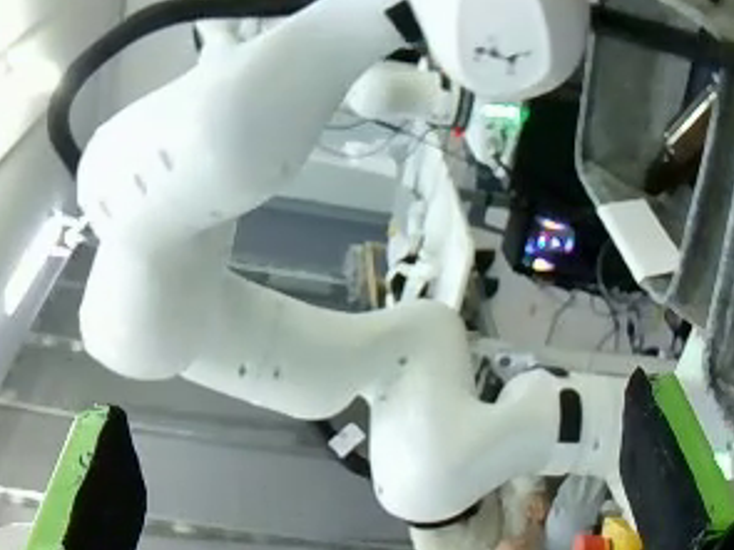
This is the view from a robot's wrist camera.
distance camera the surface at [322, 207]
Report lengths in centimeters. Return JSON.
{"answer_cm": 572.0}
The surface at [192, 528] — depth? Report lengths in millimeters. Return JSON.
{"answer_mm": 3807}
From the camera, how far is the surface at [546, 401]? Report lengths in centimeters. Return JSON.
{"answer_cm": 91.7}
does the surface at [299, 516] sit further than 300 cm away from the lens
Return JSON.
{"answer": true}
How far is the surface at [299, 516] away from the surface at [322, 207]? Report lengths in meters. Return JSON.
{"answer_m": 2.292}
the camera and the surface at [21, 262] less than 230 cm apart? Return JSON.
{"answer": false}
